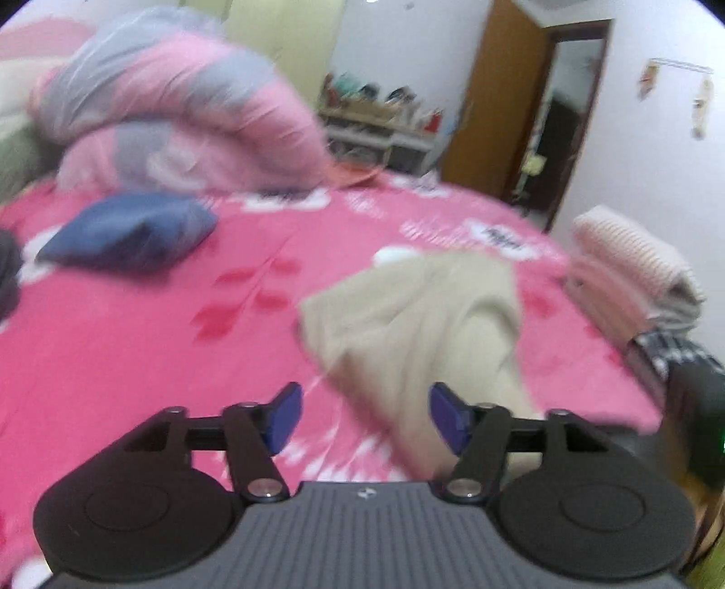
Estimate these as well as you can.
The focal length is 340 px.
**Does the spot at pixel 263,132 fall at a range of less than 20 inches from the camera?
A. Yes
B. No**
B.

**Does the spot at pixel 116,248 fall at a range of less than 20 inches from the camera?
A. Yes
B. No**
A.

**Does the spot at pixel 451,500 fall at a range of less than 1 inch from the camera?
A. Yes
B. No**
B.

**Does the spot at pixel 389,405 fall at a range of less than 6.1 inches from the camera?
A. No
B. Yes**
A.

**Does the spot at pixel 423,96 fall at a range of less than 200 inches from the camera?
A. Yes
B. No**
A.

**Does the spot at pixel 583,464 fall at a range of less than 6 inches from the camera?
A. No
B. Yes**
B.

